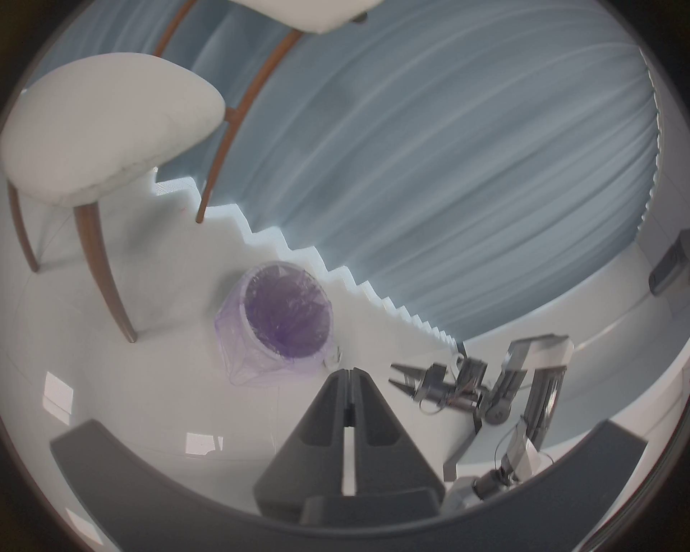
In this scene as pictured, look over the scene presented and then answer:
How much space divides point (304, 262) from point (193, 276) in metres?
0.472

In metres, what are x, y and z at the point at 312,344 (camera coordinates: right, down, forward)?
(-0.073, 0.155, 0.402)

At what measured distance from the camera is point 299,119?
1.442ft

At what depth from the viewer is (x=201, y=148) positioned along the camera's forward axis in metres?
0.435

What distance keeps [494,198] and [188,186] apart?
118.6cm

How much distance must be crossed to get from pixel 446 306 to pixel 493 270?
444mm

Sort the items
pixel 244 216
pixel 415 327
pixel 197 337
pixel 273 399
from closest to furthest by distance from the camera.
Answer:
pixel 197 337, pixel 273 399, pixel 244 216, pixel 415 327

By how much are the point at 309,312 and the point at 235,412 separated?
1.090 ft

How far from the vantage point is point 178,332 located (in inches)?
14.14

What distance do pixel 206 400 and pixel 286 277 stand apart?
0.371 m

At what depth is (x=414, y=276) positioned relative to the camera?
969mm

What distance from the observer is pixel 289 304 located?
45.4 centimetres

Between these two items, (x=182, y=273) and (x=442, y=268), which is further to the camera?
(x=442, y=268)

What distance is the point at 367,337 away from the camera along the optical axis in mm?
903

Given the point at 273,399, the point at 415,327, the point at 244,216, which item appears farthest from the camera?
the point at 415,327

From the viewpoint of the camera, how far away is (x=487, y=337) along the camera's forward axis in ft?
5.948

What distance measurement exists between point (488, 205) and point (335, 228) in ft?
2.132

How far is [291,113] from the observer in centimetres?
42.2

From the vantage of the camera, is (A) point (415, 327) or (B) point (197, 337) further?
(A) point (415, 327)

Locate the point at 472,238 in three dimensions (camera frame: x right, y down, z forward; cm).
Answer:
(60.8, -18.2, 77.4)

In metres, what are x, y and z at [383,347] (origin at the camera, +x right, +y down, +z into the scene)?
(0.207, 0.382, 0.954)

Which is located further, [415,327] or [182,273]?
[415,327]

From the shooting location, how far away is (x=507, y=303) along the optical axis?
49.17 inches
